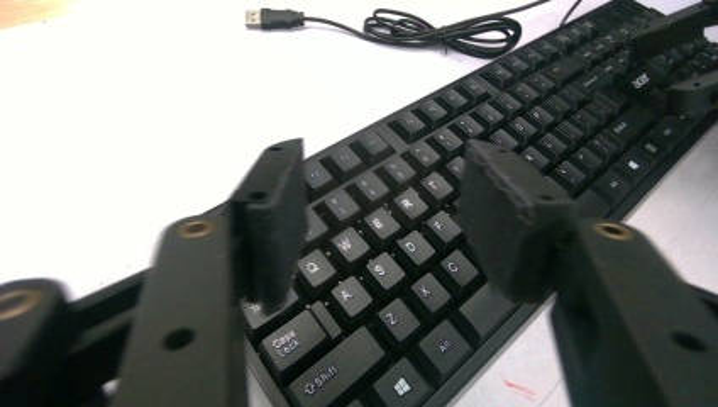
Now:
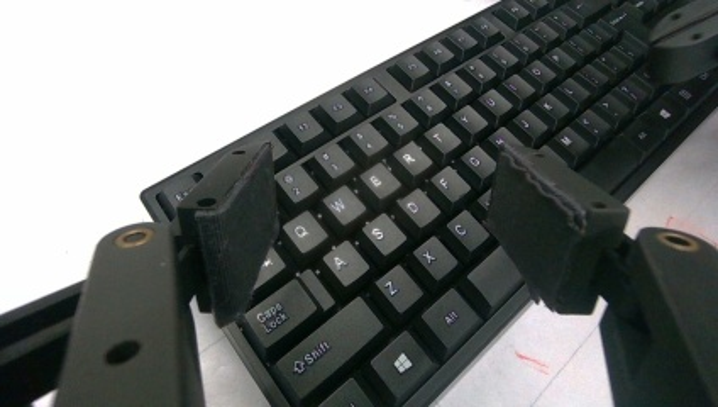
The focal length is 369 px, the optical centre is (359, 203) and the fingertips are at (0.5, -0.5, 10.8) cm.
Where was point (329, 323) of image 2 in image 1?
[336, 349]
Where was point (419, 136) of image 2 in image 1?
[416, 183]
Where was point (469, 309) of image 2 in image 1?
[461, 338]
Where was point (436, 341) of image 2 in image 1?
[431, 367]
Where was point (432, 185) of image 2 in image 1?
[428, 227]
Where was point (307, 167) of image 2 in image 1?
[317, 210]
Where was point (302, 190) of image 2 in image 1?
[313, 231]
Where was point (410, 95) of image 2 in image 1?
[408, 147]
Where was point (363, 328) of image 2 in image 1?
[366, 354]
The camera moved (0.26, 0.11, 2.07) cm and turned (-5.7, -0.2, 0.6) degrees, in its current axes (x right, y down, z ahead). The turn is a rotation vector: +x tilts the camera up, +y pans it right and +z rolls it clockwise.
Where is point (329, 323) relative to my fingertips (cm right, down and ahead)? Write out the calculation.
Match in image 1: (336, 349)
Lens distortion: small
With the camera's turn undone = (336, 349) rotated by (5.7, 0.2, -0.6) degrees = (339, 308)
Disparity in y = 308 - 323 = -15 px
Pixels from centre = 308 - 203 = 105 px
Depth = (focal length * move down - pixels from centre * move ahead) / disparity = (369 * 0.11 - 105 * 2.07) / (-15) = (40.59 - 217.35) / (-15) = -176.76 / (-15) = 11.8 cm
Right of the camera = (x - centre x) * depth / focal length = (329 - 359) * 11.8 / 369 = -1.0 cm
Down from the camera = (y - centre y) * depth / focal length = (323 - 203) * 11.8 / 369 = 3.8 cm
Offset = (right, down, depth) - fingertips = (-1.0, 3.8, 11.8) - (0.5, -0.5, 10.8) = (-1.5, 4.3, 1.0) cm
Between the fingers? no
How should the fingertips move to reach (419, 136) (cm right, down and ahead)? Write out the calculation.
Match in image 1: (416, 183)
Lens distortion: small
With the camera's turn undone = (416, 183) rotated by (5.7, 0.2, -0.6) degrees = (418, 145)
Disparity in y = 145 - 136 = 9 px, too small to triangulate
Estimated depth ~ 17.1 cm
Right of the camera = (x - centre x) * depth / focal length = (419 - 359) * 17.1 / 369 = 2.8 cm
Down from the camera = (y - centre y) * depth / focal length = (136 - 203) * 17.1 / 369 = -3.1 cm
Offset = (right, down, depth) - fingertips = (2.8, -3.1, 17.1) - (0.5, -0.5, 10.8) = (2.3, -2.6, 6.3) cm
Between the fingers? no
